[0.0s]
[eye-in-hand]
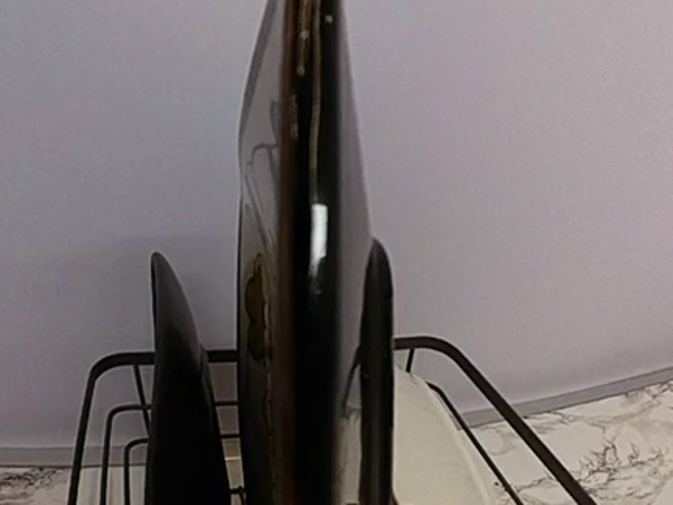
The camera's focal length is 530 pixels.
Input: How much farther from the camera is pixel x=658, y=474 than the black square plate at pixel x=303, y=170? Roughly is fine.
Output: With the black square plate at pixel x=303, y=170 set to zero depth, pixel x=658, y=474 sits at 0.34 metres.
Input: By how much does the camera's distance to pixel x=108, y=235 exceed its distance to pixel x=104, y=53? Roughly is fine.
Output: Seen from the camera, pixel x=108, y=235 lies further off than pixel x=104, y=53 by about 0.04 metres.
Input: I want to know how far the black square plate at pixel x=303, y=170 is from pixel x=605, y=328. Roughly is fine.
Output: The black square plate at pixel x=303, y=170 and pixel x=605, y=328 sit about 0.56 metres from each other.
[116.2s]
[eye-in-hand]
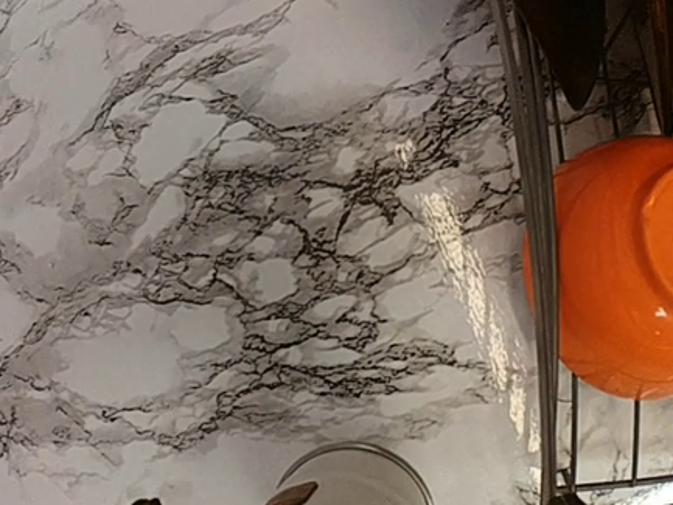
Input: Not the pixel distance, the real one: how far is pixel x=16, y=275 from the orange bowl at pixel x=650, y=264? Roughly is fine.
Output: Between pixel x=16, y=275 and the orange bowl at pixel x=650, y=264, the distance is 0.33 metres.
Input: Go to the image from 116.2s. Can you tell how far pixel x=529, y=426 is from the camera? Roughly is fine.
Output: Pixel x=529, y=426 appears at a camera distance of 0.22 metres.
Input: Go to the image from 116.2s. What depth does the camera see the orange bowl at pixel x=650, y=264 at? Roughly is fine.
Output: Judging by eye, the orange bowl at pixel x=650, y=264 is 0.15 metres from the camera.
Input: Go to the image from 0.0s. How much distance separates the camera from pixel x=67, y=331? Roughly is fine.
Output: In camera coordinates, pixel x=67, y=331 has a depth of 0.35 metres.
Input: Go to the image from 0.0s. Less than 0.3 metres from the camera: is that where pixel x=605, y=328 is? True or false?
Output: false
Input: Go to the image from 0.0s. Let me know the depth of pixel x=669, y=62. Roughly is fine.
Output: Pixel x=669, y=62 has a depth from the camera of 0.41 metres.
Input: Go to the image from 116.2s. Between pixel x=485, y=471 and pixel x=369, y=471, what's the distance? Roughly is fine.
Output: Between pixel x=485, y=471 and pixel x=369, y=471, the distance is 0.06 metres.
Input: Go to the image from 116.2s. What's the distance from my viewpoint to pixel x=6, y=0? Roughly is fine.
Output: The distance between the lens and pixel x=6, y=0 is 0.32 metres.
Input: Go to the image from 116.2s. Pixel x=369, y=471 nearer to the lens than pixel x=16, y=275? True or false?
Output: true
